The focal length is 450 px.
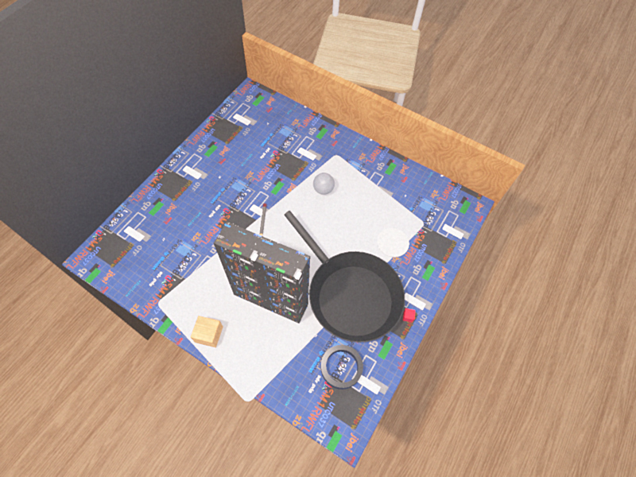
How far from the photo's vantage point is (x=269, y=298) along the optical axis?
3.404 ft

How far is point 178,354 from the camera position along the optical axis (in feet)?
5.964

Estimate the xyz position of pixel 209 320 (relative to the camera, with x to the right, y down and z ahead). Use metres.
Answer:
(-0.257, 0.195, 1.057)

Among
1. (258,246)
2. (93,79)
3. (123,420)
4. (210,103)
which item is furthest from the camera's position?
(123,420)

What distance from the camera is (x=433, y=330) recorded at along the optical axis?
190.1 centimetres

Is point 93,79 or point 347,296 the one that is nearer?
point 93,79

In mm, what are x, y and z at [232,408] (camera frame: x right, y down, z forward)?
(-332, 660, 1732)

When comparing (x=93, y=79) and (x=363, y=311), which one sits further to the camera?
(x=363, y=311)

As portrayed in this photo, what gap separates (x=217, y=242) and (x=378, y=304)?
1.537ft

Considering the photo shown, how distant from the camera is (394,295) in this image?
3.744 feet

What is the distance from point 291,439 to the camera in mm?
1689

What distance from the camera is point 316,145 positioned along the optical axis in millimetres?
1375

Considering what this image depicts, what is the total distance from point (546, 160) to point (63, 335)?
2436 millimetres

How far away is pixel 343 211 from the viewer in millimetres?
1270

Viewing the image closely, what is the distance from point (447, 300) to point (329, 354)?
105.2 centimetres

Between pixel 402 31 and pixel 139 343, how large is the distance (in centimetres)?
180.9

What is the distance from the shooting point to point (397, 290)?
1.134 meters
